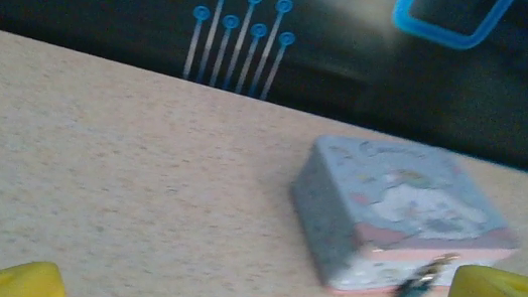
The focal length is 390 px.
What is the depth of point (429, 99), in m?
0.565
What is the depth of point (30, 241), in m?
0.294
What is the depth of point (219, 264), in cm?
32.9
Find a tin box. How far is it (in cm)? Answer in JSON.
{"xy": [395, 211], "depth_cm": 33.0}
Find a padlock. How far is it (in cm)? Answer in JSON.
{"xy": [416, 288], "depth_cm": 34.1}
